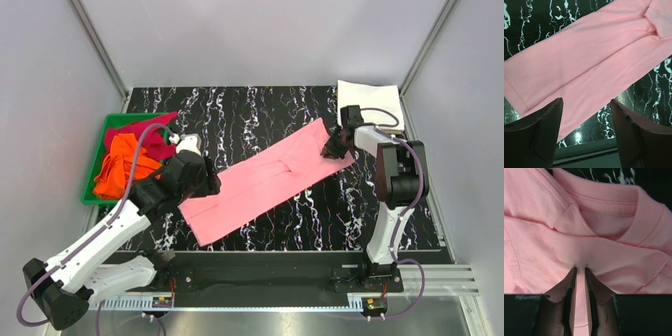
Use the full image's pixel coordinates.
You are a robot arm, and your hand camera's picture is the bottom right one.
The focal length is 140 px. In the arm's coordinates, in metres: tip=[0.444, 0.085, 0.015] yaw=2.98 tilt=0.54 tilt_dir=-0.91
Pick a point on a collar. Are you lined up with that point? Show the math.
Collar: at (648, 215)
Going straight down, the gripper lands at: (580, 271)
Gap right in the image ≈ 0.055 m
Gap up in the image ≈ 0.066 m
Image right, in the arm's axes = (cos(yaw), sin(yaw)) = (cos(2.98), sin(2.98)) = (-0.987, 0.161)
Image up, in the arm's axes = (-sin(yaw), cos(yaw)) = (-0.161, -0.987)
Move = gap right × image right + gap up × image up = 0.055 × (-0.987, 0.161) + 0.066 × (-0.161, -0.987) = (-0.065, -0.056) m
Target = tip + move = (0.444, 0.085) + (-0.065, -0.056) = (0.379, 0.029) m
Distance to move = √((-0.065)² + (-0.056)²) = 0.086 m
Lined up (within 0.02 m)? 0.086 ≥ 0.02, so no
